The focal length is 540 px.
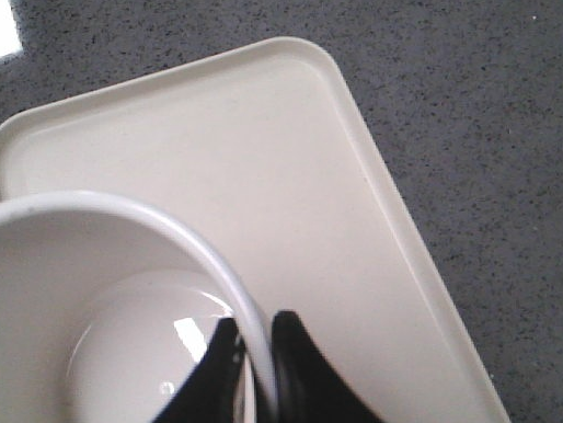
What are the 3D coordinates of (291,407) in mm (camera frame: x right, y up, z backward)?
(2, -29, -81)

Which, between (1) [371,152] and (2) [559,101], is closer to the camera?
(1) [371,152]

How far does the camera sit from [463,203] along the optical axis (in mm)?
329

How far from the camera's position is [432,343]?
0.297 meters

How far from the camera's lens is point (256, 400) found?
0.296ft

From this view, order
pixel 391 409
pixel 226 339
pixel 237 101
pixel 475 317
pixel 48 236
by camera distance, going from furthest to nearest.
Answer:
pixel 237 101, pixel 475 317, pixel 391 409, pixel 48 236, pixel 226 339

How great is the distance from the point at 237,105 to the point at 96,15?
11.7 centimetres

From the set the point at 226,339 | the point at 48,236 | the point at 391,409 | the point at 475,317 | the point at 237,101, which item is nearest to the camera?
the point at 226,339

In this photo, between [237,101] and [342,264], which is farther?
[237,101]

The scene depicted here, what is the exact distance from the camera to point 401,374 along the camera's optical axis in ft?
0.955

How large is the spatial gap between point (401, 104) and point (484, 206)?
0.266 ft

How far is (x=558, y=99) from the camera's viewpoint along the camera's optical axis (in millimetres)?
357

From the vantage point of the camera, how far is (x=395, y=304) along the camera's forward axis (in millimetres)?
303

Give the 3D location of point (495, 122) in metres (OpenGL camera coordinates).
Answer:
(0.134, 0.056, -0.349)

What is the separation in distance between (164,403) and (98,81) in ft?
0.783

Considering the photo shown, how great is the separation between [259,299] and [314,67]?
0.505 ft

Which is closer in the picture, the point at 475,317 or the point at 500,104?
the point at 475,317

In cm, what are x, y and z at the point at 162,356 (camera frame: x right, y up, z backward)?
(-3.8, -4.7, -17.2)

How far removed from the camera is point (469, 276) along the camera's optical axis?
31.4 cm

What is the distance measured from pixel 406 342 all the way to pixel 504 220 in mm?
96

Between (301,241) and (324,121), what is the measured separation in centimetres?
8.0

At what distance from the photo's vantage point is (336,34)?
0.364 meters

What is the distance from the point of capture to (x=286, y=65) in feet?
1.149
